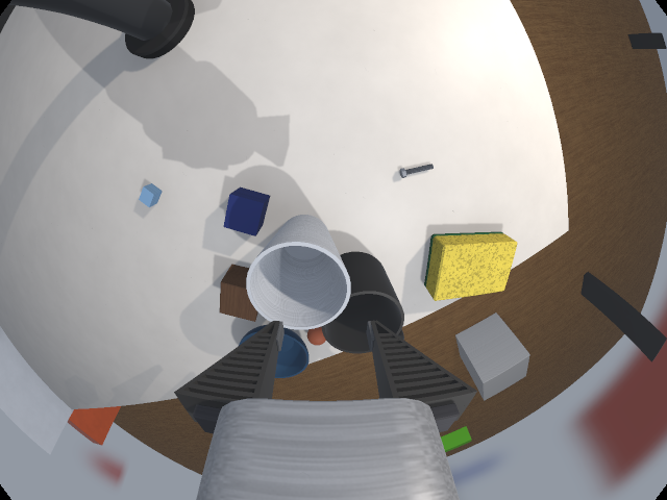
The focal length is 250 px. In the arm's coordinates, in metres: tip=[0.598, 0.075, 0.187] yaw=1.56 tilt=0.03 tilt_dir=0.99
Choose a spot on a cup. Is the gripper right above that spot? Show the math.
Cup: at (299, 276)
Spot straight below the gripper: (321, 226)
Offset right in the picture ≈ -0.024 m
Offset up in the picture ≈ -0.045 m
Picture right, in the arm's axes = (cos(yaw), sin(yaw)) = (cos(1.56), sin(1.56)) = (0.011, 1.000)
Picture up, in the arm's axes = (-sin(yaw), cos(yaw)) = (-1.000, 0.011)
Move = offset right × picture right + offset up × picture up = -0.024 × (0.011, 1.000) + (-0.045) × (-1.000, 0.011) = (0.045, -0.024) m
Goal = tip + move = (0.598, 0.075) + (0.045, -0.024) = (0.643, 0.051) m
Length of the move = √(0.045² + (-0.024)²) = 0.051 m
Lined up (within 0.02 m)? 0.051 ≥ 0.02, so no
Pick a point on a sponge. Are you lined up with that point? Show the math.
Sponge: at (468, 264)
Spot straight below the gripper: (321, 226)
Offset right in the picture ≈ 0.169 m
Offset up in the picture ≈ -0.035 m
Picture right, in the arm's axes = (cos(yaw), sin(yaw)) = (cos(1.56), sin(1.56)) = (0.011, 1.000)
Picture up, in the arm's axes = (-sin(yaw), cos(yaw)) = (-1.000, 0.011)
Move = offset right × picture right + offset up × picture up = 0.169 × (0.011, 1.000) + (-0.035) × (-1.000, 0.011) = (0.037, 0.169) m
Goal = tip + move = (0.598, 0.075) + (0.037, 0.169) = (0.635, 0.244) m
Length of the move = √(0.037² + 0.169²) = 0.173 m
Lined up (within 0.02 m)? 0.173 ≥ 0.02, so no
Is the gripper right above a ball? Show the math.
Ball: at (316, 336)
Spot straight below the gripper: (321, 226)
Offset right in the picture ≈ -0.008 m
Offset up in the picture ≈ -0.144 m
Picture right, in the arm's axes = (cos(yaw), sin(yaw)) = (cos(1.56), sin(1.56)) = (0.011, 1.000)
Picture up, in the arm's axes = (-sin(yaw), cos(yaw)) = (-1.000, 0.011)
Move = offset right × picture right + offset up × picture up = -0.008 × (0.011, 1.000) + (-0.144) × (-1.000, 0.011) = (0.144, -0.010) m
Goal = tip + move = (0.598, 0.075) + (0.144, -0.010) = (0.742, 0.065) m
Length of the move = √(0.144² + (-0.010)²) = 0.144 m
Lined up (within 0.02 m)? 0.144 ≥ 0.02, so no
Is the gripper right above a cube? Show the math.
Cube: at (246, 210)
Spot straight below the gripper: (321, 226)
Offset right in the picture ≈ -0.072 m
Offset up in the picture ≈ 0.026 m
Picture right, in the arm's axes = (cos(yaw), sin(yaw)) = (cos(1.56), sin(1.56)) = (0.011, 1.000)
Picture up, in the arm's axes = (-sin(yaw), cos(yaw)) = (-1.000, 0.011)
Move = offset right × picture right + offset up × picture up = -0.072 × (0.011, 1.000) + 0.026 × (-1.000, 0.011) = (-0.027, -0.072) m
Goal = tip + move = (0.598, 0.075) + (-0.027, -0.072) = (0.571, 0.003) m
Length of the move = √((-0.027)² + (-0.072)²) = 0.077 m
Lined up (within 0.02 m)? 0.077 ≥ 0.02, so no
